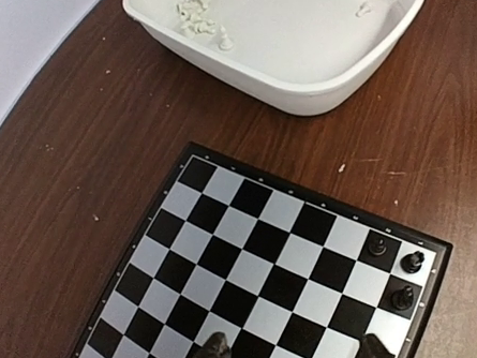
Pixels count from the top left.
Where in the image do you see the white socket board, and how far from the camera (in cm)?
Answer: Not visible
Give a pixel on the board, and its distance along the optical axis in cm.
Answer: [249, 259], 30.7 cm
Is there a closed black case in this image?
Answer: Nope
